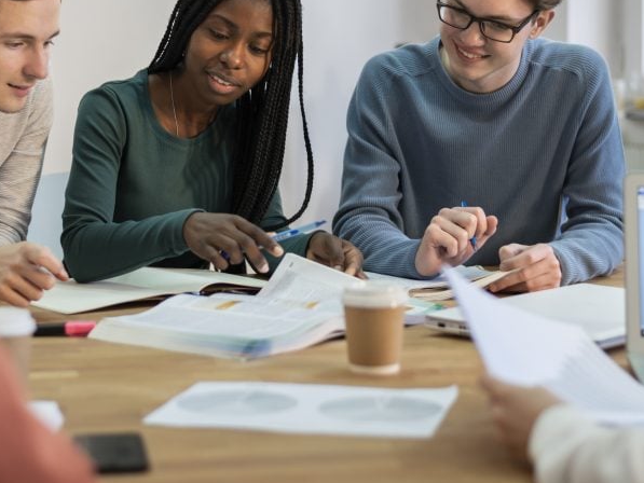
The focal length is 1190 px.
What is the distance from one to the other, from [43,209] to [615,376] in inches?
83.4

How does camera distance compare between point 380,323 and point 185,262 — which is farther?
point 185,262

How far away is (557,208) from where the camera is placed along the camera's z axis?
7.79 ft

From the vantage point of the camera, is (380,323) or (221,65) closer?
(380,323)

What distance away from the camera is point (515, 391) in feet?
3.48

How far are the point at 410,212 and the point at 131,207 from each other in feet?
1.86

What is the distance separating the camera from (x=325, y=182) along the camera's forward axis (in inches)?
154

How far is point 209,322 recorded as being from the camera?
1.61 m

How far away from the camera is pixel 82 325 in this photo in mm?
1616

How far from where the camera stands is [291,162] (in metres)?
3.69

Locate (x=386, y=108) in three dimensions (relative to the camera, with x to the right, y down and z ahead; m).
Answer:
(0.13, -0.27, 2.40)

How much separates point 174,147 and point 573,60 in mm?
821

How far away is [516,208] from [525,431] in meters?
1.36

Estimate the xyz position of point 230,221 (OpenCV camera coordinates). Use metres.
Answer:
(-0.15, -0.03, 1.92)

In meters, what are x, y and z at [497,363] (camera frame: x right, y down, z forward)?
(0.16, 0.11, 1.06)

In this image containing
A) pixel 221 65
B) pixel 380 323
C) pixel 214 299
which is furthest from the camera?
pixel 221 65

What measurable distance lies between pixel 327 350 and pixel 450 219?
1.66 feet

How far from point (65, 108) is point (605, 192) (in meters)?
1.65

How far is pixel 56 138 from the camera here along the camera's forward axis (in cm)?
328

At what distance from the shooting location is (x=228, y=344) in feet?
4.89

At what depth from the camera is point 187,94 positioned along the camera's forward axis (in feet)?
7.63

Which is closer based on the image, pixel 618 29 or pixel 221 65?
pixel 221 65

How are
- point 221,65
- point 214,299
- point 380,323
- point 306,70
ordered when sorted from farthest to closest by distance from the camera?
point 306,70 → point 221,65 → point 214,299 → point 380,323
